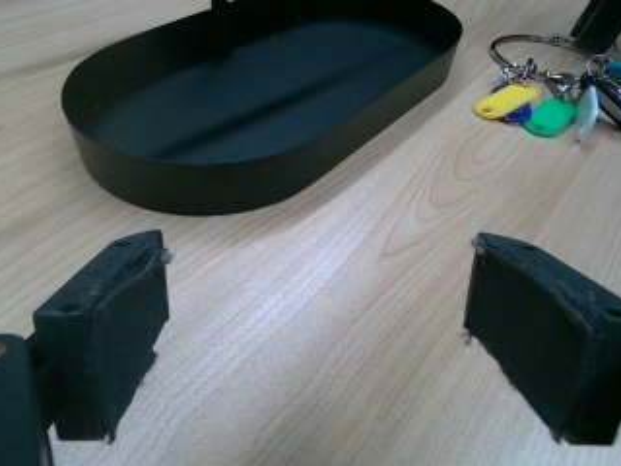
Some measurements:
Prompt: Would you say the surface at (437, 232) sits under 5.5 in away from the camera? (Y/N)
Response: N

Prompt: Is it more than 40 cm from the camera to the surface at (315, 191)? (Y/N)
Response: N

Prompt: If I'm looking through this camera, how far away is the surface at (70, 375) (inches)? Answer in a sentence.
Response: The camera is separated from the surface at (70, 375) by 2.6 in.

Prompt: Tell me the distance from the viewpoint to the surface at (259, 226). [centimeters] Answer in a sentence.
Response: In camera coordinates, the surface at (259, 226) has a depth of 19.8 cm.

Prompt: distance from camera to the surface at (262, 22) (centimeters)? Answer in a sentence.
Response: The distance from the camera to the surface at (262, 22) is 34.3 cm.

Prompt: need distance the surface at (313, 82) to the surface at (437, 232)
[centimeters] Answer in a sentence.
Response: The 3D distance between the surface at (313, 82) and the surface at (437, 232) comes to 15.1 cm.

